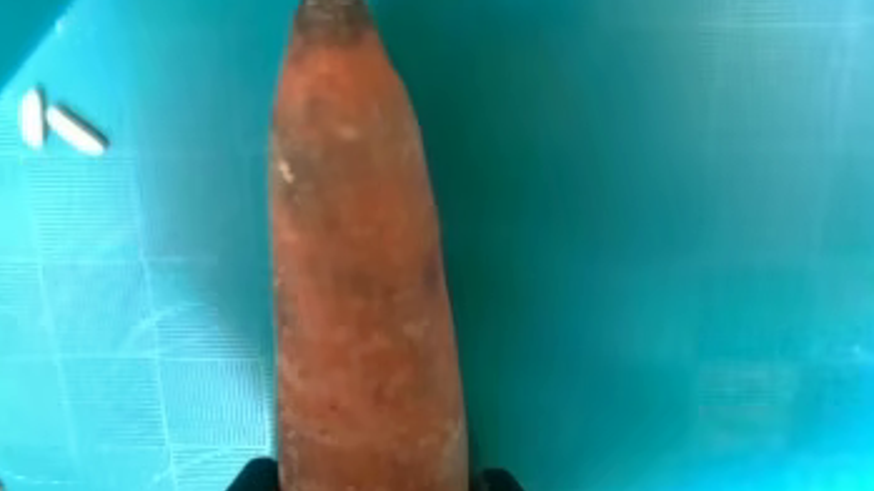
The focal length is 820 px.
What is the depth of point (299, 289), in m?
0.08
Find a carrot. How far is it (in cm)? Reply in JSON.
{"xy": [369, 377], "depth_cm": 7.6}
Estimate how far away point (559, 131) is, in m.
0.09
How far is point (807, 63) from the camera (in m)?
0.08
